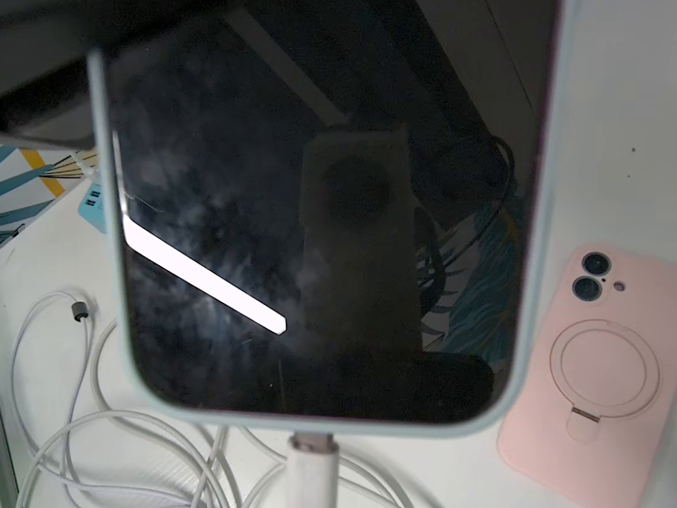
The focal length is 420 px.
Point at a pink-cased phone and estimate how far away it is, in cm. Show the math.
Position in the image: (581, 429)
Opposite edges: (561, 493), (640, 255)
Size in the image = sqrt((640 - 561)^2 + (493 - 255)^2) = 251 px
Physical size: about 15.3 cm
Depth = focal length * physical size / size in the image = 420 * 15.3 / 251 = 25.6 cm
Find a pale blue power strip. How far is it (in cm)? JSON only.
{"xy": [90, 205], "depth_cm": 41.5}
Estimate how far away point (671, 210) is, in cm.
28.6
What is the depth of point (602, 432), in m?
0.248
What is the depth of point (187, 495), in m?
0.316
